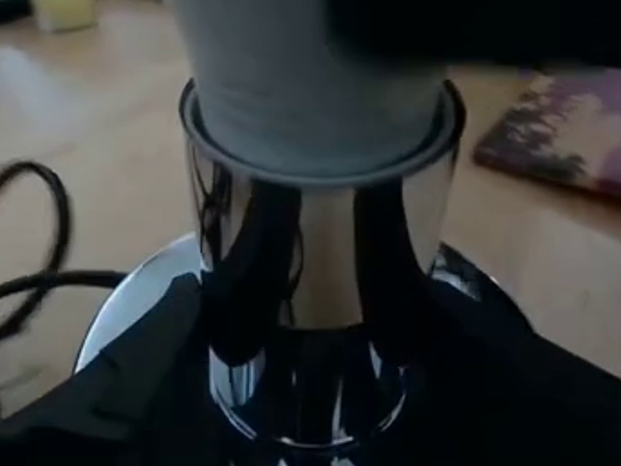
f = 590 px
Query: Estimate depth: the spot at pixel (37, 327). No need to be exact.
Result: approximately 193 mm
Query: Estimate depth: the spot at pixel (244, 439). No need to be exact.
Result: approximately 99 mm
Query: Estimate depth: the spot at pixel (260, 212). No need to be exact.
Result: approximately 72 mm
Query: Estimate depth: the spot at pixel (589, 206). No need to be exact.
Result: approximately 267 mm
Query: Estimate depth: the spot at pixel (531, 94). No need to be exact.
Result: approximately 345 mm
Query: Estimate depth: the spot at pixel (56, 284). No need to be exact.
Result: approximately 194 mm
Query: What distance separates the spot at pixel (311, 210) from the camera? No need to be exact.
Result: approximately 71 mm
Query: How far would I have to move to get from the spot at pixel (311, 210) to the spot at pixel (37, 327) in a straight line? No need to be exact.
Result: approximately 158 mm
